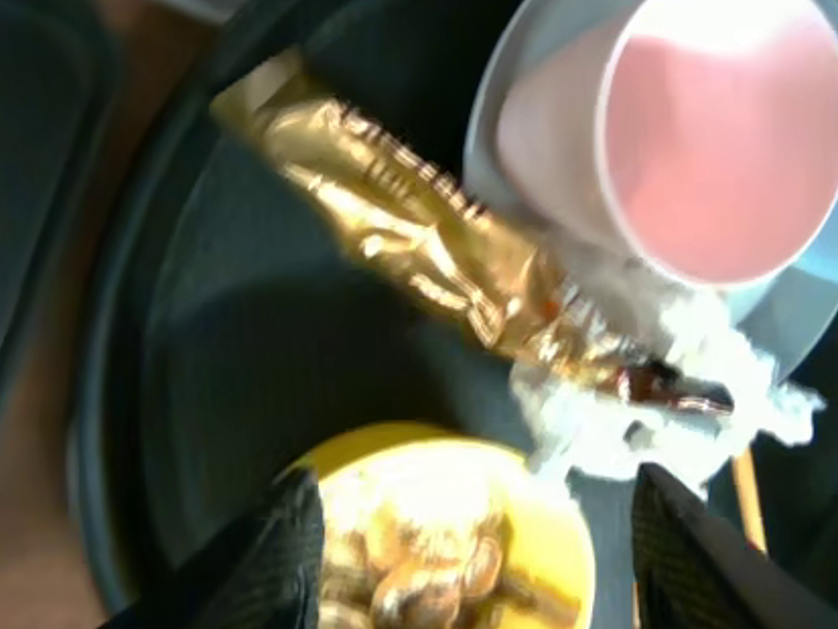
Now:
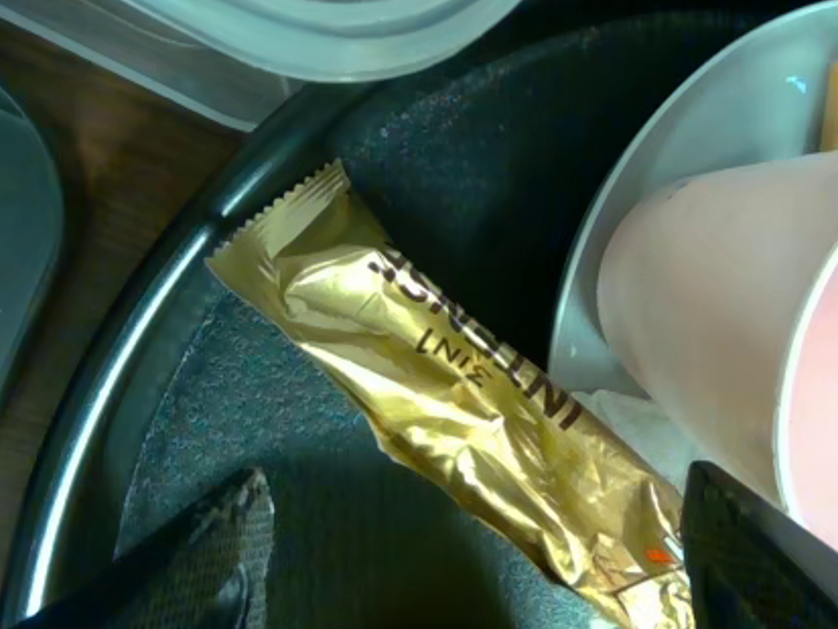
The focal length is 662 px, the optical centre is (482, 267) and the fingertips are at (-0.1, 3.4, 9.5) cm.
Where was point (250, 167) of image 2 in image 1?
[230, 45]
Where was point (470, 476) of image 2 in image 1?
[412, 273]
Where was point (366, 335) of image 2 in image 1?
[328, 166]
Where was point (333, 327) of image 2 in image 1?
[304, 160]
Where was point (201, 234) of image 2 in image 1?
[197, 97]
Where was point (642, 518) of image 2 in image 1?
[537, 281]
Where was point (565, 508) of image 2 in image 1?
[483, 287]
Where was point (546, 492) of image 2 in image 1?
[469, 278]
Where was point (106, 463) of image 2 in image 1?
[134, 289]
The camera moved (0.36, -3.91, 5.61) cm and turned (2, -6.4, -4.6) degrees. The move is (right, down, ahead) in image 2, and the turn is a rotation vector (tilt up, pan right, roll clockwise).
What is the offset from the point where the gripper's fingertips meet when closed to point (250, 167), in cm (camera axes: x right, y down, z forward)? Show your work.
Match in image 1: (230, 45)
Lens distortion: small
Corrected for the turn = (230, 45) rotated by (-2, 6.4, 4.6) degrees = (330, 62)
Disparity in y = 62 - 167 = -105 px
Pixels from centre = 62 - 267 = -205 px
Depth = (focal length × move down - pixels from centre × move ahead) / disparity = (662 × (-3.91) - (-205) × 5.61) / (-105) = (-2588.42 - (-1150.05)) / (-105) = -1438.37 / (-105) = 13.7 cm
Right of the camera = (x - centre x) × depth / focal length = (250 - 482) × 13.7 / 662 = -4.8 cm
Down from the camera = (y - centre y) × depth / focal length = (167 - 267) × 13.7 / 662 = -2.1 cm
Offset = (right, down, depth) - fingertips = (-4.8, -2.1, 13.7) - (-0.1, 3.4, 9.5) = (-4.7, -5.5, 4.2) cm
If I closed now, would that point be between the fingertips? no
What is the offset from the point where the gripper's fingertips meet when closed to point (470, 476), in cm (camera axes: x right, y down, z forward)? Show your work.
Match in image 1: (412, 273)
Lens distortion: small
Corrected for the turn = (412, 273) rotated by (-2, 6.4, 4.6) degrees = (485, 293)
Disparity in y = 293 - 476 = -183 px
Pixels from centre = 293 - 267 = 26 px
Depth = (focal length × move down - pixels from centre × move ahead) / disparity = (662 × (-3.91) - 26 × 5.61) / (-183) = (-2588.42 - 145.86) / (-183) = -2734.28 / (-183) = 14.9 cm
Right of the camera = (x - centre x) × depth / focal length = (470 - 482) × 14.9 / 662 = -0.3 cm
Down from the camera = (y - centre y) × depth / focal length = (476 - 267) × 14.9 / 662 = 4.7 cm
Offset = (right, down, depth) - fingertips = (-0.3, 4.7, 14.9) - (-0.1, 3.4, 9.5) = (-0.2, 1.3, 5.4) cm
If I closed now, would that point be between the fingertips? no
